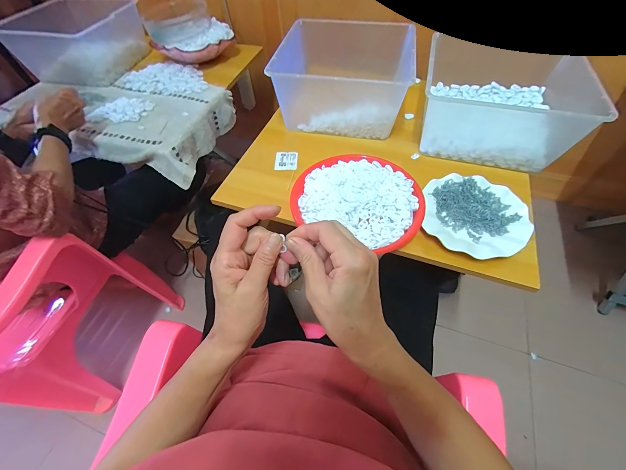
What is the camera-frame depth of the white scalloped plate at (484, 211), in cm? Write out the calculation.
Edges: (421, 225), (534, 225)
True size across the view ≈ 20.0 cm
Apparent size = 534 − 421 = 113 px
Focal length ≈ 280 px
Depth = focal length × true size / apparent size = 280 × 20.0 / 113 = 49.6 cm
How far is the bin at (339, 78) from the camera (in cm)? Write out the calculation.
Edges: (264, 73), (416, 73)
True size across the view ≈ 36.1 cm
Apparent size = 416 − 264 = 152 px
Depth = focal length × true size / apparent size = 280 × 36.1 / 152 = 66.5 cm
